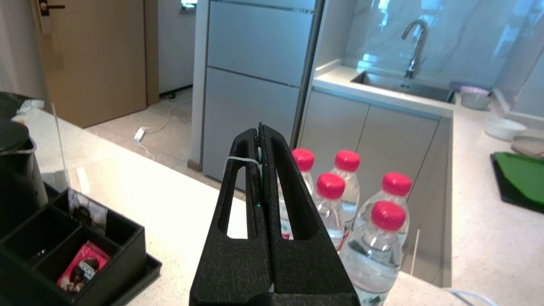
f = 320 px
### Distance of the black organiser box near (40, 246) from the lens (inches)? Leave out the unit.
19.0

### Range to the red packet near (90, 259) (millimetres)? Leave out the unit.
431

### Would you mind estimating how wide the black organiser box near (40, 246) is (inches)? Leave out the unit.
7.1

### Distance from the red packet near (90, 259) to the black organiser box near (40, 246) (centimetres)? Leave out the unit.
11.5

